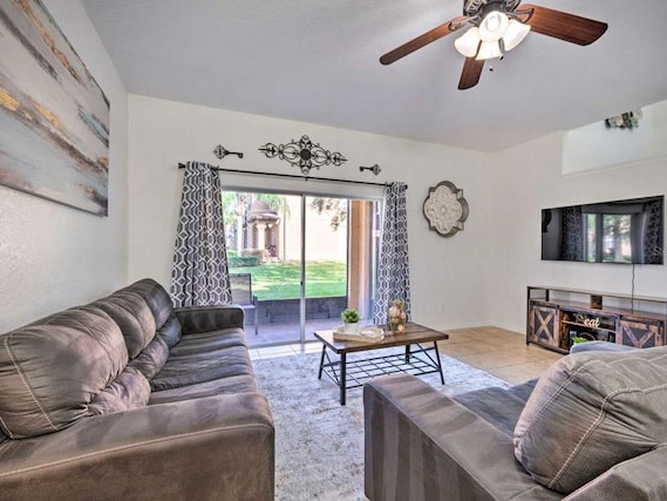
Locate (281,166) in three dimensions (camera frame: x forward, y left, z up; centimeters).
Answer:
(386, 62, 101)

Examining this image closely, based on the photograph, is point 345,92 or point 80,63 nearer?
point 80,63

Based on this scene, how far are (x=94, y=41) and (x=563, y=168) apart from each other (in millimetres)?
4953

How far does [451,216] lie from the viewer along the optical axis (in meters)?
4.79

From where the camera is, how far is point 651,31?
2.19 meters

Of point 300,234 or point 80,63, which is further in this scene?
point 300,234

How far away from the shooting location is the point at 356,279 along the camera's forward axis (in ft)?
15.1

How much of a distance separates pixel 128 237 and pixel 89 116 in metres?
1.50

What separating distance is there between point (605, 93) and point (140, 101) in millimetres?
4524

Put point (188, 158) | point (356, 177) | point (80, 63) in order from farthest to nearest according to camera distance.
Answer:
point (356, 177), point (188, 158), point (80, 63)

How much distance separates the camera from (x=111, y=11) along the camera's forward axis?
2066mm

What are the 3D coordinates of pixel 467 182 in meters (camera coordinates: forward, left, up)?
(4.95, -2.03, 1.03)

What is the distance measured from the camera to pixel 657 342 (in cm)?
296

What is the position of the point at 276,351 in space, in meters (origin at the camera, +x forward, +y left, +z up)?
(3.73, 0.67, -1.16)

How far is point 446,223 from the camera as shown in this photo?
4.76 metres

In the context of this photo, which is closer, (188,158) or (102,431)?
(102,431)

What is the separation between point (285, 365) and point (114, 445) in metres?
2.42

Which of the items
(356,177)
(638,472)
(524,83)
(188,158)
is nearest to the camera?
(638,472)

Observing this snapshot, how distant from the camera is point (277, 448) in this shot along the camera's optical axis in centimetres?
191

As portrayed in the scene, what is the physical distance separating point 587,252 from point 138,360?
4.48 meters

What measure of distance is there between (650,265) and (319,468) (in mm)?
3844

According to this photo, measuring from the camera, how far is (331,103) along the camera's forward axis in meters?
3.38

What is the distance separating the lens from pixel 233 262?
151 inches
